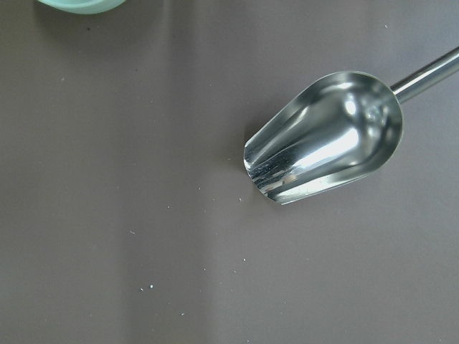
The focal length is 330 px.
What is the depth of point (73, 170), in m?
0.35
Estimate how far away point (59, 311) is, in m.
0.36
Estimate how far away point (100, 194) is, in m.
0.35
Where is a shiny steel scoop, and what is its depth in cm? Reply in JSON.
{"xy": [322, 136], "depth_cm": 30.7}
